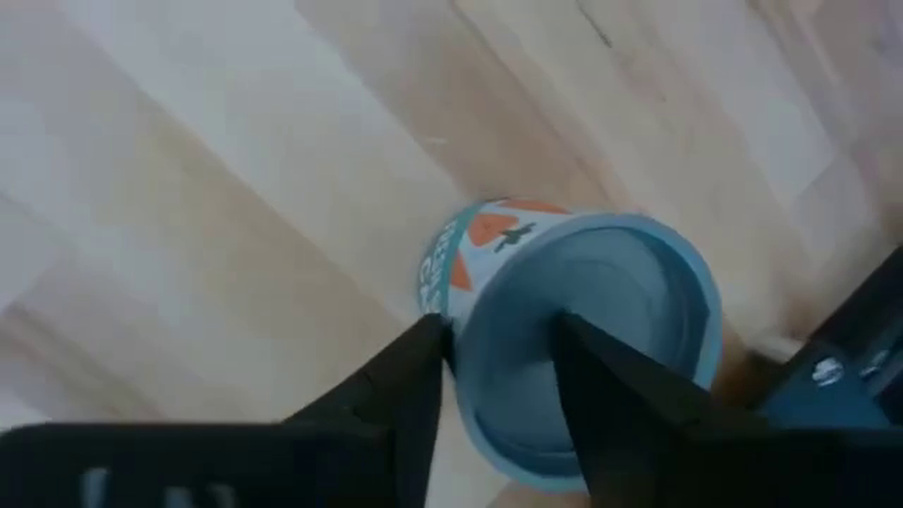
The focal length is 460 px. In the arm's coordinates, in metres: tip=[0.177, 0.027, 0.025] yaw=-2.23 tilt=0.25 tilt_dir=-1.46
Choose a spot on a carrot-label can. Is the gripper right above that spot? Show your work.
Carrot-label can: at (610, 289)
Where the gripper would land: (501, 334)
Offset right in the image ≈ 0.022 m
Offset up in the image ≈ 0.012 m
Image right, in the arm's axes = (cos(yaw), sin(yaw)) = (cos(-2.23), sin(-2.23)) = (-0.612, -0.790)
Image up, in the arm's axes = (-sin(yaw), cos(yaw)) = (0.790, -0.612)
Move = offset right * image right + offset up * image up = 0.022 * (-0.612, -0.790) + 0.012 * (0.790, -0.612) = (-0.004, -0.025) m
Target = tip + move = (0.177, 0.027) + (-0.004, -0.025) = (0.173, 0.002) m
Length of the move = sqrt((-0.004)^2 + (-0.025)^2) = 0.025 m
Lined up (within 0.02 m)? 0.025 >= 0.02, so no
